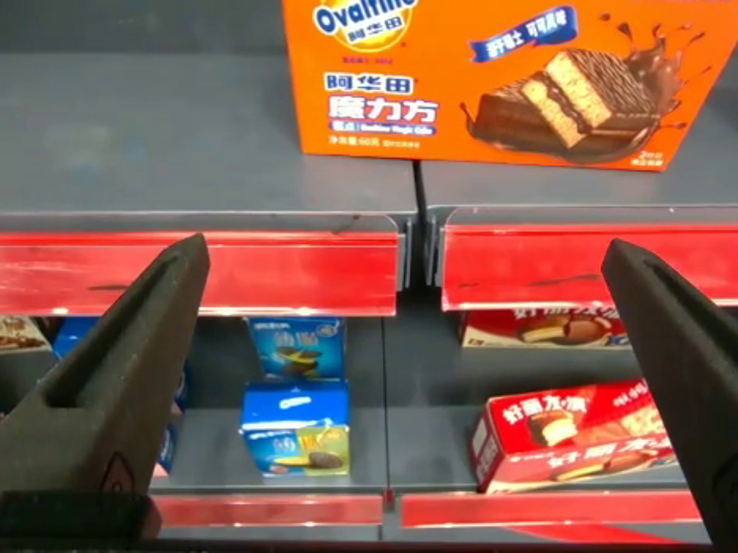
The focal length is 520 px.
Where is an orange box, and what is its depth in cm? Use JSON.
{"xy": [538, 74], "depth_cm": 20.9}
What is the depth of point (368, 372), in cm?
60.3
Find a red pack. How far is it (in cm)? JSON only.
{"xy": [573, 434], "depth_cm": 46.3}
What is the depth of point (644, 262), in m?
0.11
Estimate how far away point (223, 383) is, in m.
0.60
